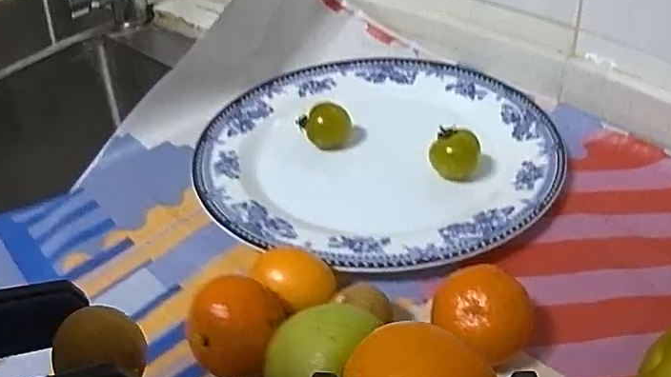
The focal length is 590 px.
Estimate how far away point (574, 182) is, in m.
0.333
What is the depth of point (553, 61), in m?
0.377
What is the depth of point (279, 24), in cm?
42.1
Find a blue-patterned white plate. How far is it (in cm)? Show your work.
Location: (369, 205)
Edge pixels: (193, 165), (565, 165)
Apparent span = 565 - 193 = 372 px
Physical span ~ 21.4 cm
Distance = focal length * physical span / apparent span = 590 * 21.4 / 372 = 33.9 cm
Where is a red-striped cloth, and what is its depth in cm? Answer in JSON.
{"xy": [650, 243], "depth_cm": 29.7}
